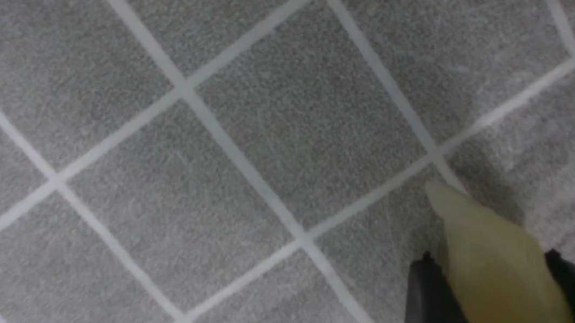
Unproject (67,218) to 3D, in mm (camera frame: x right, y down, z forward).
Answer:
(-58, 15, 132)

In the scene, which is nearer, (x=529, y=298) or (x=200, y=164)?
(x=529, y=298)

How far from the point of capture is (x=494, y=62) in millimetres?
119

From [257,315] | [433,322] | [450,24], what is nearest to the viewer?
[433,322]

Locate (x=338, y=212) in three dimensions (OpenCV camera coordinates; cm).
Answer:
(1.4, 1.4, 12.9)

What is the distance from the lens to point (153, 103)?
0.123 metres

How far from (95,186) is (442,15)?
0.096m

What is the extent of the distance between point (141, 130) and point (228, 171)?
24 mm

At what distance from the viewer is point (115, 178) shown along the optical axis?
0.421 feet

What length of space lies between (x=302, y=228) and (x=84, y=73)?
2.63 inches

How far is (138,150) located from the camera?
12.6 centimetres

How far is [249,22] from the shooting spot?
11.8 centimetres

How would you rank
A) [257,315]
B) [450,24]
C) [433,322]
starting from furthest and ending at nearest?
[257,315] → [450,24] → [433,322]

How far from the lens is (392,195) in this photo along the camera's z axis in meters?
0.128

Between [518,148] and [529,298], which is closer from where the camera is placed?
[529,298]

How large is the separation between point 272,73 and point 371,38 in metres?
0.025

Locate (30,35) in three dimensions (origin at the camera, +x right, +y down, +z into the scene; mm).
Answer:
(-61, -30, 120)

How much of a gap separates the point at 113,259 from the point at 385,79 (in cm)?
8.7

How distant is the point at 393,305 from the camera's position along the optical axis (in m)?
0.136

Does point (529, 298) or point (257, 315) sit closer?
point (529, 298)

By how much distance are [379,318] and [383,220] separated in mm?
30

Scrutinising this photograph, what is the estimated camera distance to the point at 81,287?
13.7 cm

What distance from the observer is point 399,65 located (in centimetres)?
12.0
